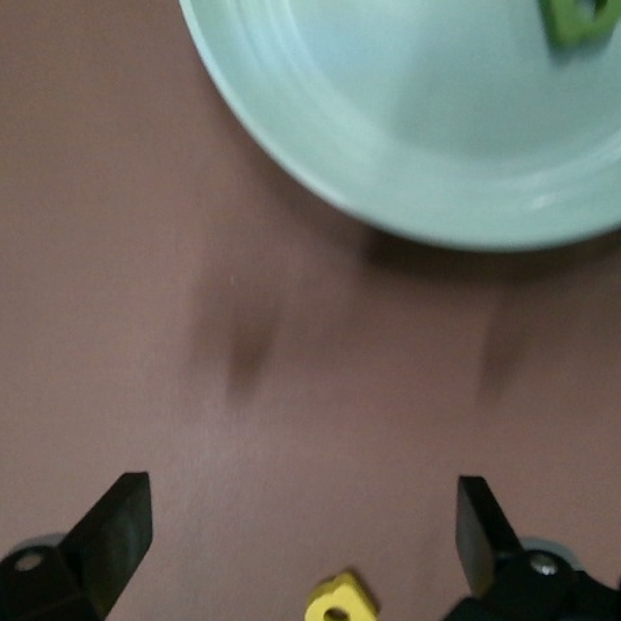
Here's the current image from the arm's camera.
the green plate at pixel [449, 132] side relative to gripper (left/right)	right
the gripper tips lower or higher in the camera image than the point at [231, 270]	lower
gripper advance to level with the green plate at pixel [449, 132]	26 mm
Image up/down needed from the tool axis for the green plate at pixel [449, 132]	up
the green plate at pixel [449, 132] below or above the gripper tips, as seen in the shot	above
